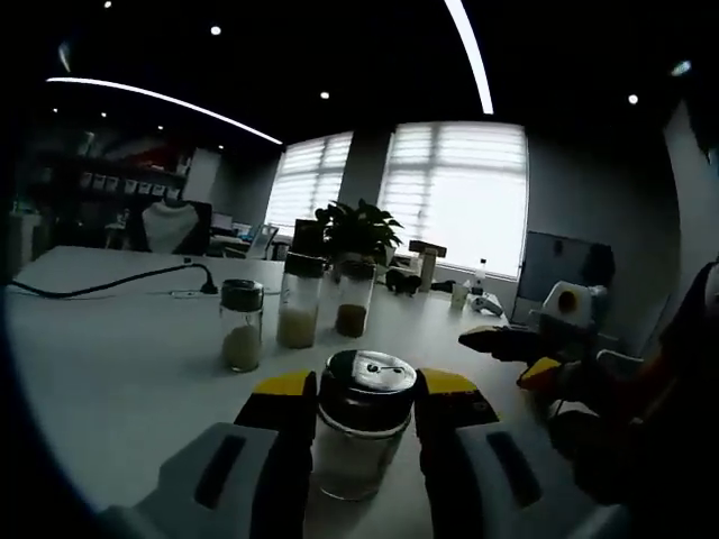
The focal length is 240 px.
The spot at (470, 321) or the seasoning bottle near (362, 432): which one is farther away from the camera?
the spot at (470, 321)
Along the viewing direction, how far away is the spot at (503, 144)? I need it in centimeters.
201.1 cm
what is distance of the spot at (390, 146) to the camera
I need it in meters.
2.723 m
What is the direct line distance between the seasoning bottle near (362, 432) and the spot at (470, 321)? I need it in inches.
25.5 in
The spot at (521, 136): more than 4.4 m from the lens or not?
no
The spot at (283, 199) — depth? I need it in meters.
3.763 m
